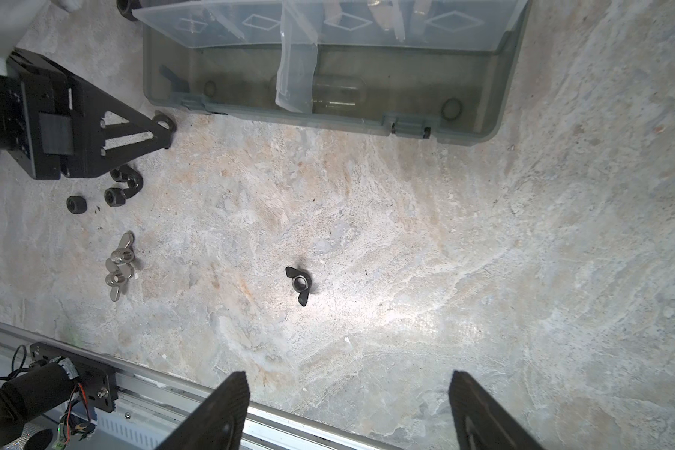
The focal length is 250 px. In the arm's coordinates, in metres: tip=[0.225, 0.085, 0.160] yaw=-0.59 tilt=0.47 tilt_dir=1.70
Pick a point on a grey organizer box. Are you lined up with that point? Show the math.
Grey organizer box: at (403, 91)
Where the gripper would land: (396, 280)
Offset right in the picture ≈ 0.005 m
Offset up in the picture ≈ 0.153 m
Picture right, in the arm's axes = (cos(yaw), sin(yaw)) = (cos(-0.59), sin(-0.59)) = (0.831, -0.556)
Picture up, in the arm's axes = (-sin(yaw), cos(yaw)) = (0.556, 0.831)
Move = offset right × picture right + offset up × picture up = 0.005 × (0.831, -0.556) + 0.153 × (0.556, 0.831) = (0.089, 0.124) m
Target = tip + move = (0.225, 0.085) + (0.089, 0.124) = (0.314, 0.209) m
Distance to move = √(0.089² + 0.124²) = 0.153 m
Lined up (within 0.02 m)? 0.153 ≥ 0.02, so no
